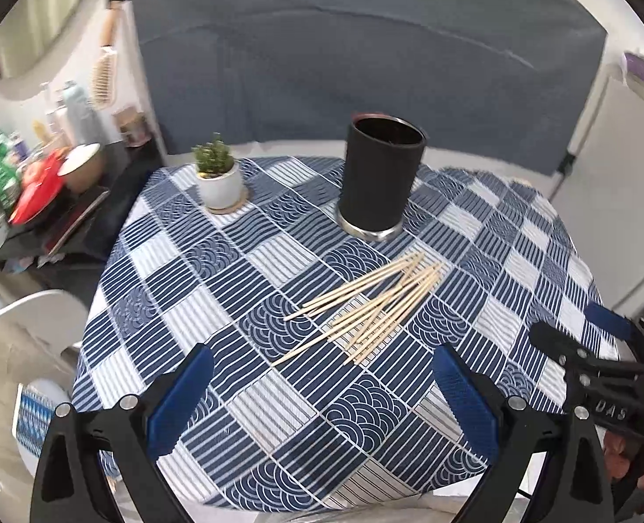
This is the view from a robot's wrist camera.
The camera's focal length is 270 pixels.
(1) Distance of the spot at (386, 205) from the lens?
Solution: 36.6 cm.
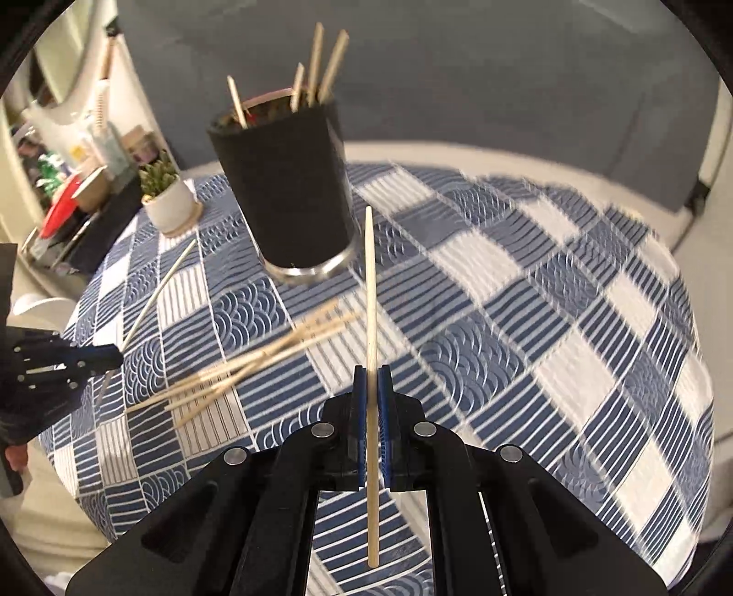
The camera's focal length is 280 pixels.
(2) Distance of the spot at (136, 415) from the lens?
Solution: 20.3 cm.
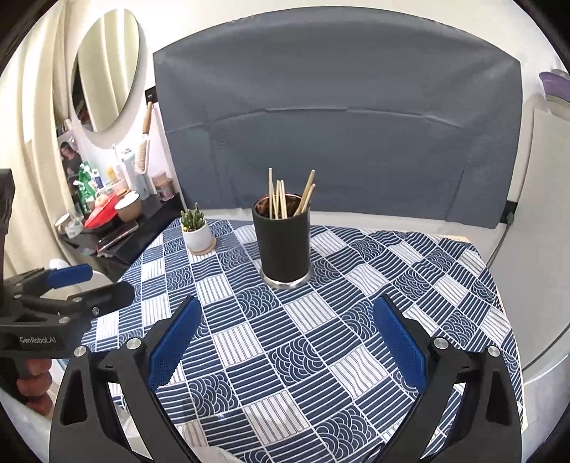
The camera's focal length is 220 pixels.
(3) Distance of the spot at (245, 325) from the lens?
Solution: 37.6 cm.
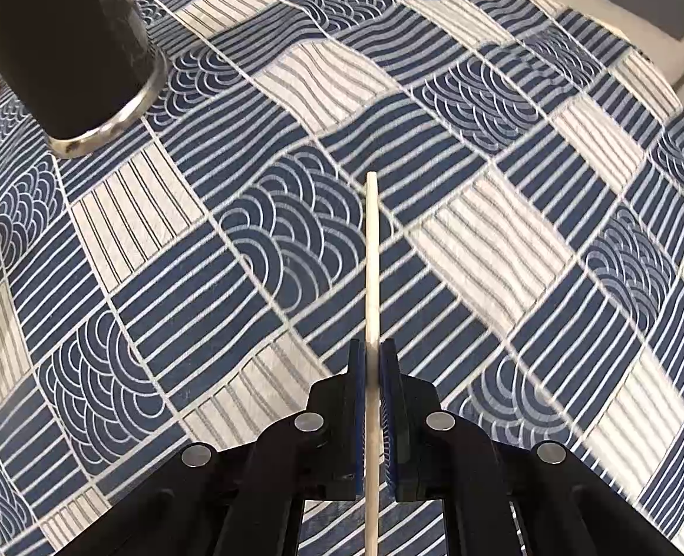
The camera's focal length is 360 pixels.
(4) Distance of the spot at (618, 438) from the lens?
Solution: 14.4 cm.
